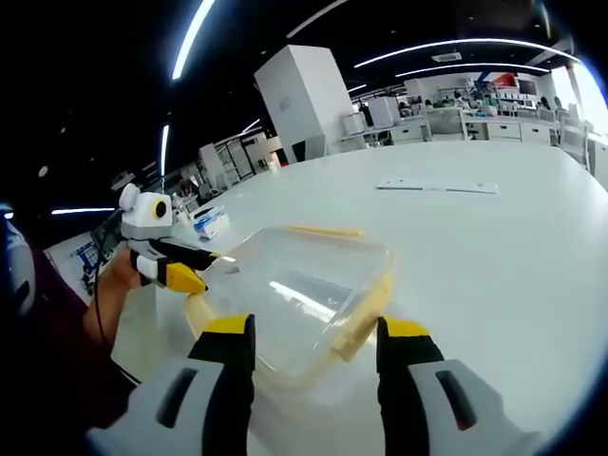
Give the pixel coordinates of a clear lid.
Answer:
(309,276)

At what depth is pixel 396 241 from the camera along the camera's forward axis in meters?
0.280

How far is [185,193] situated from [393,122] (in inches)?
214.02

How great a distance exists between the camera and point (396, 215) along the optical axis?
34.4cm

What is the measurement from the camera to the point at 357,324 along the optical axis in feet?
0.350

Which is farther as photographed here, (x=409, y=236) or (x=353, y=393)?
(x=409, y=236)

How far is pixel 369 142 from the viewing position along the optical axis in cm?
311.1

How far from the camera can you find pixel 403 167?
0.563 m

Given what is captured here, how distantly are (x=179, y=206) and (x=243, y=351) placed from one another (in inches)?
57.28

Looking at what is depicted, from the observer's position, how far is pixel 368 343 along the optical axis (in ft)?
0.542

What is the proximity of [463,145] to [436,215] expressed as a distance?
2.006ft

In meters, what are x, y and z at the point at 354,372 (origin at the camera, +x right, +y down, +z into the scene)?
(0.033, 0.123, 0.142)

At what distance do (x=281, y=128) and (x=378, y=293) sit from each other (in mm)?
3745

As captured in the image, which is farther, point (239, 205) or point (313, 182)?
point (239, 205)

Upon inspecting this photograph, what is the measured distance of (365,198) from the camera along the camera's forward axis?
0.457m

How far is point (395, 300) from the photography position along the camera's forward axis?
7.71 inches

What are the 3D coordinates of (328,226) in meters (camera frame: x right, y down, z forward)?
(0.023, -0.011, 0.397)

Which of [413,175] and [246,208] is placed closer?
[413,175]
